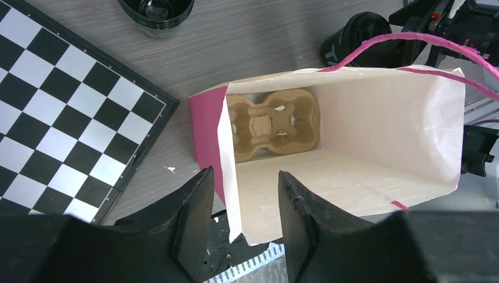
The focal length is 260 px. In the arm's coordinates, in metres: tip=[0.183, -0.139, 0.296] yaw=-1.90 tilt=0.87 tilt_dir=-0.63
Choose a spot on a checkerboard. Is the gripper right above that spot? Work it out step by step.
Checkerboard: at (85, 113)
Going straight down, the gripper lands at: (234, 168)
Offset right in the image ≈ -0.144 m
Offset up in the image ≈ 0.049 m
Image right, in the arm's axes = (cos(yaw), sin(yaw)) = (cos(-1.90), sin(-1.90)) = (-0.323, -0.946)
Image up, in the arm's axes = (-sin(yaw), cos(yaw)) = (0.946, -0.323)
Move = offset right × image right + offset up × image up = -0.144 × (-0.323, -0.946) + 0.049 × (0.946, -0.323) = (0.093, 0.120) m
Goal = tip + move = (0.183, -0.139) + (0.093, 0.120) = (0.276, -0.019) m
Length of the move = √(0.093² + 0.120²) = 0.152 m
Lined up (within 0.02 m)? 0.152 ≥ 0.02, so no
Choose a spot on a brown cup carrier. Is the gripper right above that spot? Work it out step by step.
Brown cup carrier: at (274, 125)
Going straight down, the gripper lands at: (234, 168)
Offset right in the image ≈ 0.138 m
Offset up in the image ≈ 0.033 m
Image right, in the arm's axes = (cos(yaw), sin(yaw)) = (cos(-1.90), sin(-1.90)) = (-0.323, -0.946)
Image up, in the arm's axes = (-sin(yaw), cos(yaw)) = (0.946, -0.323)
Move = offset right × image right + offset up × image up = 0.138 × (-0.323, -0.946) + 0.033 × (0.946, -0.323) = (-0.013, -0.141) m
Goal = tip + move = (0.183, -0.139) + (-0.013, -0.141) = (0.170, -0.280) m
Length of the move = √((-0.013)² + (-0.141)²) = 0.142 m
Lined up (within 0.02 m)? 0.142 ≥ 0.02, so no
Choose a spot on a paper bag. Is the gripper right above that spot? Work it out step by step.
Paper bag: at (383, 158)
Going straight down, the gripper lands at: (234, 168)
Offset right in the image ≈ 0.214 m
Offset up in the image ≈ -0.010 m (as if seen from straight overhead; perspective puts the point's pixel above the landing spot)
Image right, in the arm's axes = (cos(yaw), sin(yaw)) = (cos(-1.90), sin(-1.90)) = (-0.323, -0.946)
Image up, in the arm's axes = (-sin(yaw), cos(yaw)) = (0.946, -0.323)
Move = offset right × image right + offset up × image up = 0.214 × (-0.323, -0.946) + (-0.010) × (0.946, -0.323) = (-0.079, -0.199) m
Goal = tip + move = (0.183, -0.139) + (-0.079, -0.199) = (0.104, -0.338) m
Length of the move = √((-0.079)² + (-0.199)²) = 0.214 m
Lined up (within 0.02 m)? 0.214 ≥ 0.02, so no
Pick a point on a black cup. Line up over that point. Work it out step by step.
Black cup: at (167, 12)
Going straight down, the gripper lands at: (234, 168)
Offset right in the image ≈ -0.034 m
Offset up in the image ≈ 0.195 m
Image right, in the arm's axes = (cos(yaw), sin(yaw)) = (cos(-1.90), sin(-1.90)) = (-0.323, -0.946)
Image up, in the arm's axes = (-sin(yaw), cos(yaw)) = (0.946, -0.323)
Move = offset right × image right + offset up × image up = -0.034 × (-0.323, -0.946) + 0.195 × (0.946, -0.323) = (0.195, -0.031) m
Goal = tip + move = (0.183, -0.139) + (0.195, -0.031) = (0.378, -0.170) m
Length of the move = √(0.195² + (-0.031)²) = 0.197 m
Lined up before the move (within 0.02 m)? 0.197 ≥ 0.02, so no
